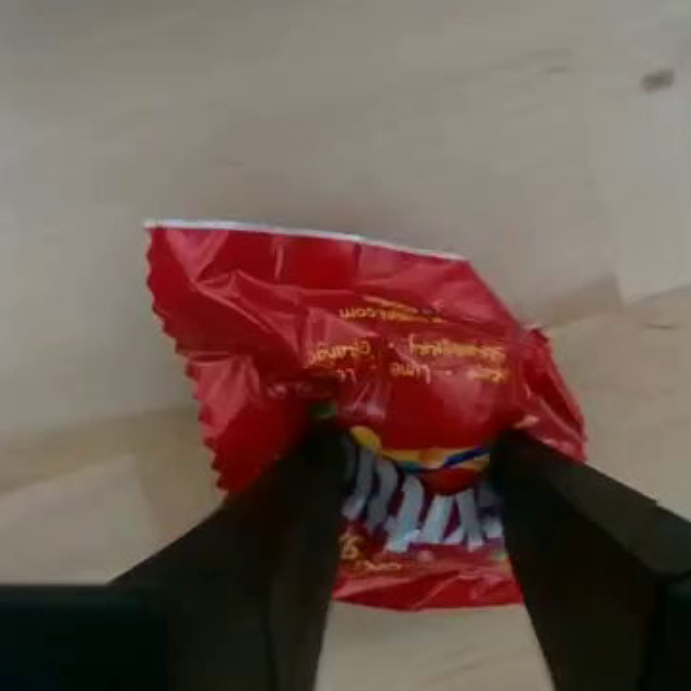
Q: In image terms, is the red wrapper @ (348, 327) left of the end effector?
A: yes
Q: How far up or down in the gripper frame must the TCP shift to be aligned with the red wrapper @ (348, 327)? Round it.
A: up by 1 inch
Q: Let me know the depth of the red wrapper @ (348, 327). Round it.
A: 3 inches
